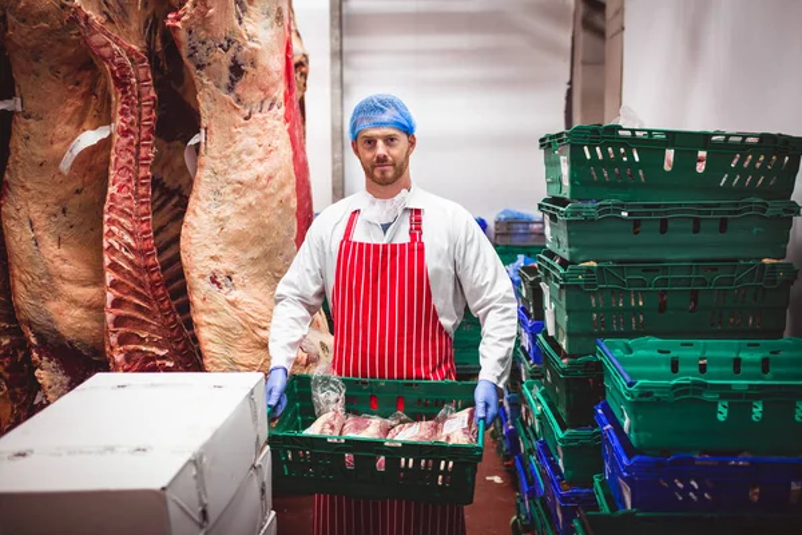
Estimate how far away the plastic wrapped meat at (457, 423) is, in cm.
181.2
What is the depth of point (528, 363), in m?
3.289
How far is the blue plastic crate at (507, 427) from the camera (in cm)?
378.3
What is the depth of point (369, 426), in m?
1.964
